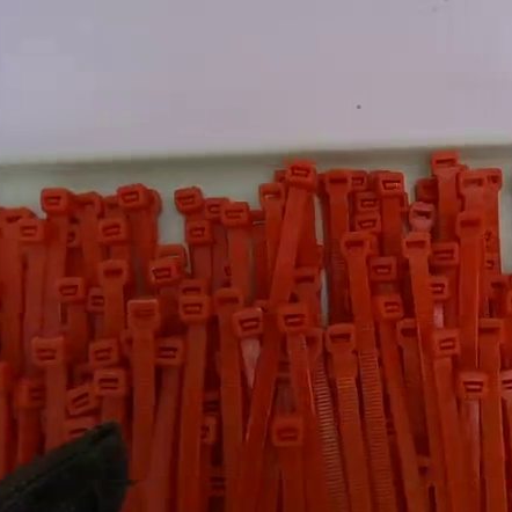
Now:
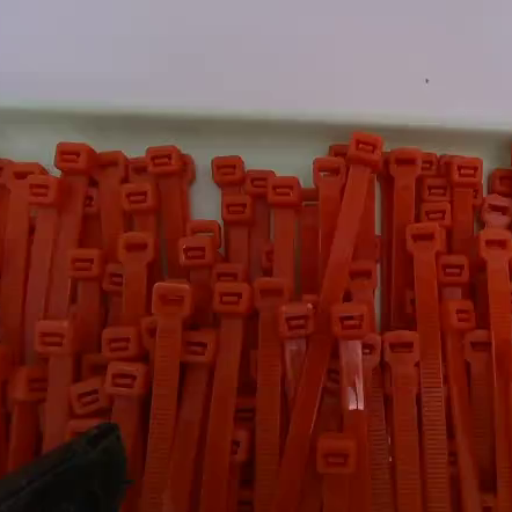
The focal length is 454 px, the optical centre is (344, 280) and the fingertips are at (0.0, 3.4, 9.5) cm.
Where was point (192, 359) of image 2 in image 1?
[165, 362]
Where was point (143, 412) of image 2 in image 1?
[126, 410]
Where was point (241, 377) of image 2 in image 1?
[207, 373]
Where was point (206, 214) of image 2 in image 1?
[173, 239]
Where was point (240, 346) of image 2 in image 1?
[205, 348]
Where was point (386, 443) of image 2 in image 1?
[333, 419]
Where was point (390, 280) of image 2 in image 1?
[332, 282]
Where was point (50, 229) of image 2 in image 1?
[40, 263]
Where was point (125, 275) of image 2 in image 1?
[105, 296]
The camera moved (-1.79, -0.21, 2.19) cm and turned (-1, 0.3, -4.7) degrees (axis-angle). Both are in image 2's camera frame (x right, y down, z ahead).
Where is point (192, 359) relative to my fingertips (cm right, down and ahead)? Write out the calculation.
Match in image 1: (165, 362)
Lens distortion: small
Corrected for the turn = (165, 362) rotated by (1, -0.3, 4.7) degrees = (157, 339)
Disparity in x = 157 - 192 = -35 px
Pixels from centre = 157 - 344 = -187 px
Depth = (focal length * move right - pixels from centre * move ahead) / disparity = (454 * (-1.79) - (-187) * 2.19) / (-35) = (-812.66 - (-409.53)) / (-35) = -403.13 / (-35) = 11.5 cm
Right of the camera = (x - centre x) * depth / focal length = (192 - 344) * 11.5 / 454 = -3.9 cm
Down from the camera = (y - centre y) * depth / focal length = (359 - 280) * 11.5 / 454 = 2.0 cm
Offset = (right, down, depth) - fingertips = (-3.9, 2.0, 11.5) - (0.0, 3.4, 9.5) = (-3.9, -1.4, 2.0) cm
Between the fingers? no
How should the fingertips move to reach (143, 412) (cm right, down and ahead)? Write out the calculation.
Match in image 1: (126, 410)
Lens distortion: small
Corrected for the turn = (126, 410) rotated by (1, -0.3, 4.7) degrees = (114, 383)
Disparity in x = 114 - 143 = -29 px
Pixels from centre = 114 - 344 = -230 px
Depth = (focal length * move right - pixels from centre * move ahead) / disparity = (454 * (-1.79) - (-230) * 2.19) / (-29) = (-812.66 - (-503.7)) / (-29) = -308.96 / (-29) = 10.7 cm
Right of the camera = (x - centre x) * depth / focal length = (143 - 344) * 10.7 / 454 = -4.7 cm
Down from the camera = (y - centre y) * depth / focal length = (412 - 280) * 10.7 / 454 = 3.1 cm
Offset = (right, down, depth) - fingertips = (-4.7, 3.1, 10.7) - (0.0, 3.4, 9.5) = (-4.7, -0.3, 1.2) cm
Between the fingers? maybe
